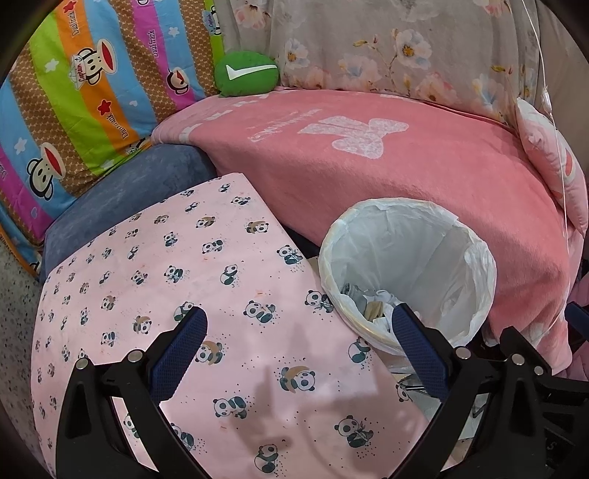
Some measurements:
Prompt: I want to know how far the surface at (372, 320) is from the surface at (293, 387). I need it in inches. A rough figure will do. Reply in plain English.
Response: Roughly 10 inches.

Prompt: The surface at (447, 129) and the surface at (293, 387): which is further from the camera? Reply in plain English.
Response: The surface at (447, 129) is deeper.

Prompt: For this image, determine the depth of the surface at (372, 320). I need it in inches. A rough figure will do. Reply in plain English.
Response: 15 inches, roughly.

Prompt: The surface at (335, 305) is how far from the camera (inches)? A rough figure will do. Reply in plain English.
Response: The surface at (335, 305) sits about 9 inches away.

